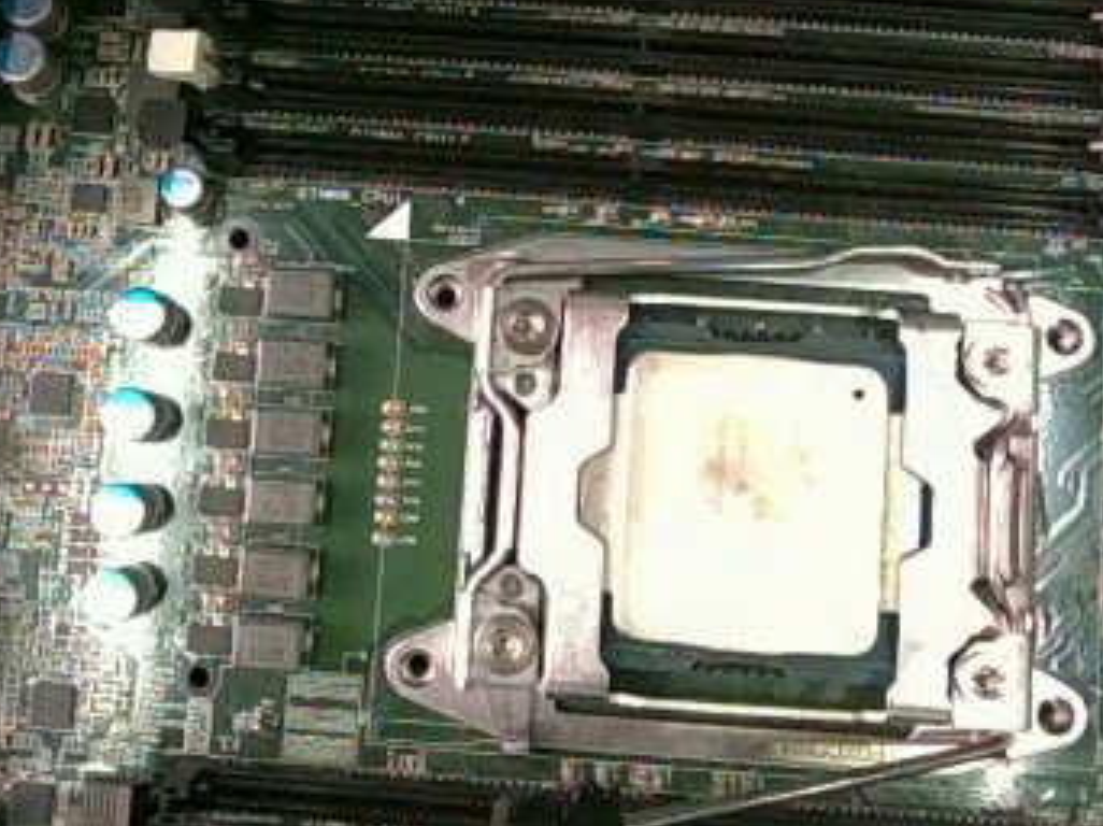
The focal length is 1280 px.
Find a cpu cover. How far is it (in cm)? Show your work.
Position in the image: (530, 488)
Edge pixels: (463, 496), (1037, 511)
Span in pixels = √((1037 - 463)² + (511 - 496)²) = 574 px
True span ≈ 8.4 cm
Distance = focal length × true span / span in pixels = 1280 × 8.4 / 574 = 18.7 cm
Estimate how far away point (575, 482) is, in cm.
18.6
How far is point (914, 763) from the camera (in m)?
0.185
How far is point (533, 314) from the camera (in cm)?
18.9
